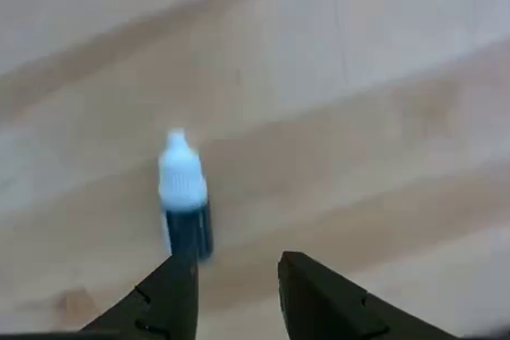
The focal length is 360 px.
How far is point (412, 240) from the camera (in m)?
0.159
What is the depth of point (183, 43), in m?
0.122
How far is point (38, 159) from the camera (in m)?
0.137
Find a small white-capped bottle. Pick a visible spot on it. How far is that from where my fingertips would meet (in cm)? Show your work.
Where the fingertips would meet: pixel (243, 262), depth ~ 11.0 cm
Small white-capped bottle: pixel (181, 180), depth ~ 12.4 cm
Ahead = object depth - fingertip depth = 12.4 - 11.0 = 1.4 cm
Right of the fingertips ~ -2.0 cm
Down from the fingertips ~ -2.6 cm
Distance = sqrt(ahead**2 + right**2 + down**2) = sqrt(1.4**2 + (-2.0)**2 + (-2.6)**2) = 3.6 cm
